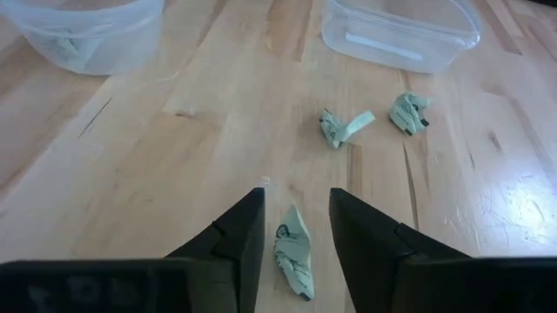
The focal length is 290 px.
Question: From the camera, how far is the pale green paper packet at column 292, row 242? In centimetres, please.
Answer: 14.1 centimetres

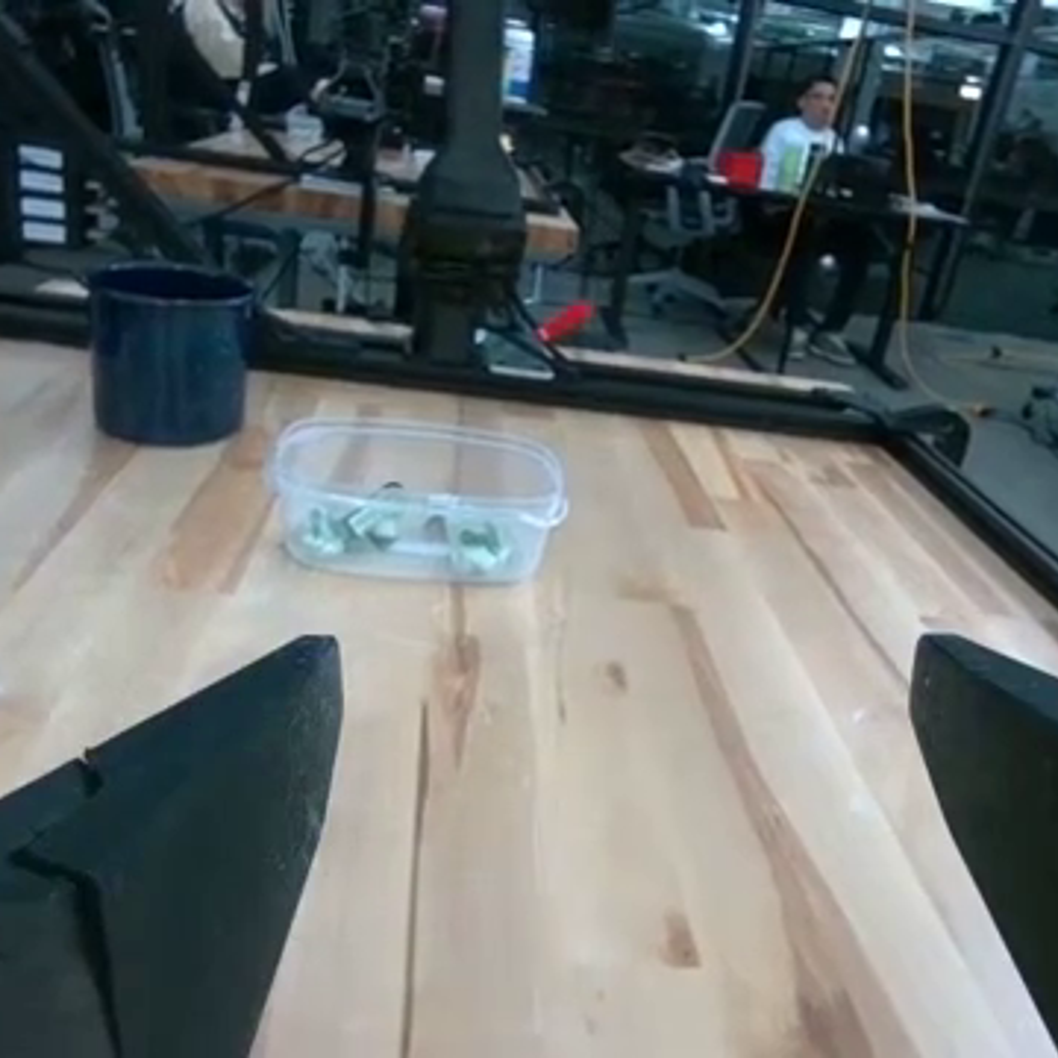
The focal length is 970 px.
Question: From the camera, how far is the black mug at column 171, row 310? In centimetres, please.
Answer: 53.3 centimetres

